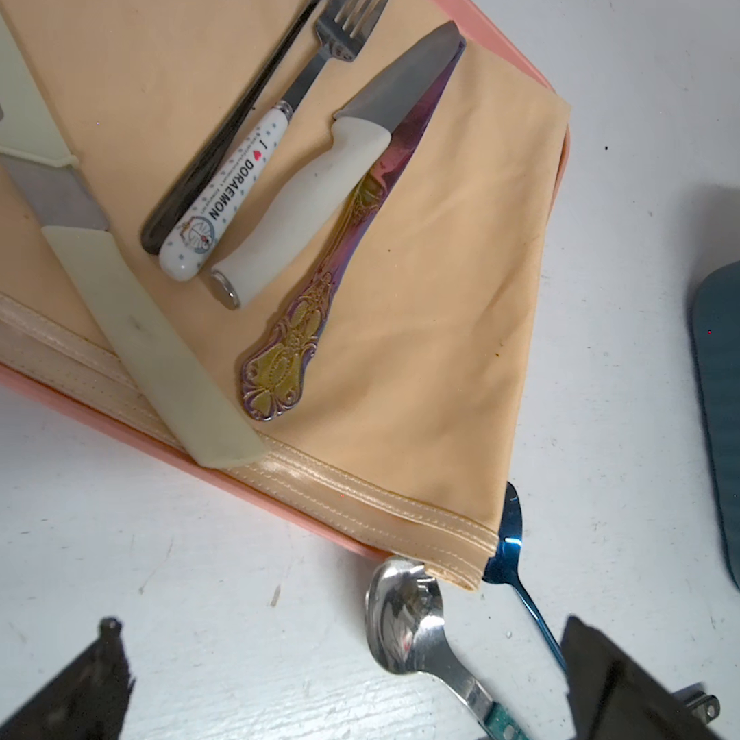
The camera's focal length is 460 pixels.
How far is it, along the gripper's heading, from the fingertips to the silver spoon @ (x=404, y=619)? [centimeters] Roughly 7.0 cm.
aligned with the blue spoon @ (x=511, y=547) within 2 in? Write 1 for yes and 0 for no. 0
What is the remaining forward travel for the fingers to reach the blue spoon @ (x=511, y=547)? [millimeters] Roughly 101 mm.
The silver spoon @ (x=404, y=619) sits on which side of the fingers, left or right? Right.
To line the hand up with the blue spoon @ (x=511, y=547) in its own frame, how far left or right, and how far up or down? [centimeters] 7.8 cm right, 7.4 cm down.
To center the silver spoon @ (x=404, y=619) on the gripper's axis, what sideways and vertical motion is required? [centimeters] 2.4 cm right, 8.1 cm down.
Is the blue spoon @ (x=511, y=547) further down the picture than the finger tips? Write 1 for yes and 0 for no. 0.
